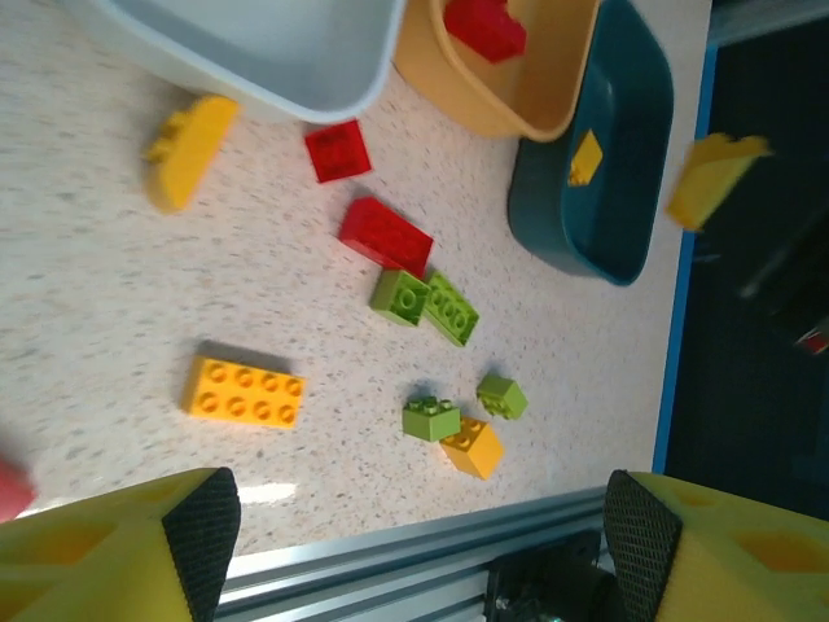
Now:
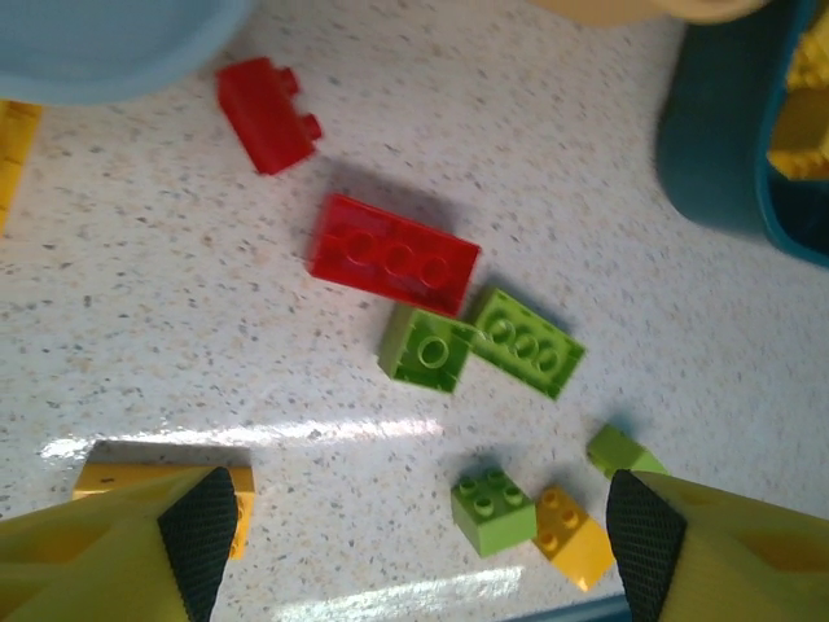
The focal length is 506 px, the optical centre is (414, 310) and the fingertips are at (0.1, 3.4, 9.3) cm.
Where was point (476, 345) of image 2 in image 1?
[423, 305]
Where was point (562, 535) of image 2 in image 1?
[472, 436]
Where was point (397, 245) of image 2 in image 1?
[394, 231]
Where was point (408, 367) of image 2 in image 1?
[396, 306]
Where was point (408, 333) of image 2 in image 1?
[397, 284]
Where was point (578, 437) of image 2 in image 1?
[472, 381]
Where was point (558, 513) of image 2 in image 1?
[467, 425]
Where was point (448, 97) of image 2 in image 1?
[412, 159]
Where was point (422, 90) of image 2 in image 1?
[400, 153]
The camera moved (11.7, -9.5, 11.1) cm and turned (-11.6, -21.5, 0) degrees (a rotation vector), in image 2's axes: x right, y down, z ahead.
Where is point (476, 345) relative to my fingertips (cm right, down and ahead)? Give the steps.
Match in image 1: (423, 305)
Lens distortion: small
With the camera's turn undone = (423, 305) rotated by (11.6, 21.5, 0) degrees = (627, 195)
Shift in x = 627 - 476 = 151 px
Pixels from centre = 627 - 414 = 213 px
Depth = (focal length * move right - pixels from centre * move ahead) / shift = (506 * 11.7 - 213 * 11.1) / 151 = (5920.2 - 2364.3) / 151 = 3555.9 / 151 = 23.5 cm
Right of the camera = (x - centre x) * depth / focal length = (476 - 414) * 23.5 / 506 = 2.9 cm
Down from the camera = (y - centre y) * depth / focal length = (345 - 310) * 23.5 / 506 = 1.6 cm
From the fingertips = (right, down, depth) - fingertips = (2.9, 1.6, 23.5) - (0.1, 3.4, 9.3) = (2.8, -1.8, 14.2) cm
Is that point where the fingertips would close? no
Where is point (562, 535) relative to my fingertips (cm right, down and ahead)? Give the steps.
Match in image 1: (472, 436)
Lens distortion: small
With the camera's turn undone = (472, 436) rotated by (11.6, 21.5, 0) degrees = (679, 339)
Shift in y = 339 - 535 = -196 px
Pixels from centre = 339 - 310 = 29 px
Depth = (focal length * move down - pixels from centre * move ahead) / shift = (506 * (-9.5) - 29 * 11.1) / (-196) = (-4807 - 321.9) / (-196) = -5128.9 / (-196) = 26.2 cm
Right of the camera: about 7.8 cm
Down from the camera: about 11.8 cm
From the fingertips = (right, down, depth) - fingertips = (7.8, 11.8, 26.2) - (0.1, 3.4, 9.3) = (7.7, 8.4, 16.9) cm
Is that point where the fingertips would close? no
